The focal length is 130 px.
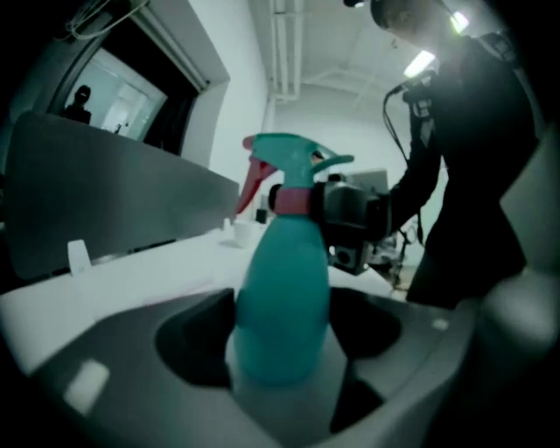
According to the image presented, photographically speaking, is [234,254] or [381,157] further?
[381,157]

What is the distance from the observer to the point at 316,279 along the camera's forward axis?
0.061m

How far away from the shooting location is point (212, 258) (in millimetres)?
298

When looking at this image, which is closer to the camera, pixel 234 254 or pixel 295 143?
pixel 295 143

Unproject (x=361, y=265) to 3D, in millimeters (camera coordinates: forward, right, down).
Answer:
(154, 106, 54)

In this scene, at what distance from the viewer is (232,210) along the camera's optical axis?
659 millimetres

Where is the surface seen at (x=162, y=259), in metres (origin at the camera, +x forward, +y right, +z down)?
(0.232, -0.269, 0.079)

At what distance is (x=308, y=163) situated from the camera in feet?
0.238

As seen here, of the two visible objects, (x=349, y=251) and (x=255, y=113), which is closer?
(x=349, y=251)

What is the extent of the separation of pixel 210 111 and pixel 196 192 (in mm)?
684

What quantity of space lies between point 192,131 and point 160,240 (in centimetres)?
78.2

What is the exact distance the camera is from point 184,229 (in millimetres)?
359

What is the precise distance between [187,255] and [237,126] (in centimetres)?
110.0

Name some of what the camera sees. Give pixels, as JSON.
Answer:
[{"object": "teal spray bottle", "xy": [282, 281]}]

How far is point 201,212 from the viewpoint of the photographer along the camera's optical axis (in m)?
0.434

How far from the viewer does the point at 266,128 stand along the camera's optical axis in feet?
5.390

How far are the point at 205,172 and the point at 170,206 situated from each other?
7.15 inches

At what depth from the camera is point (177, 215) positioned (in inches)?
12.84
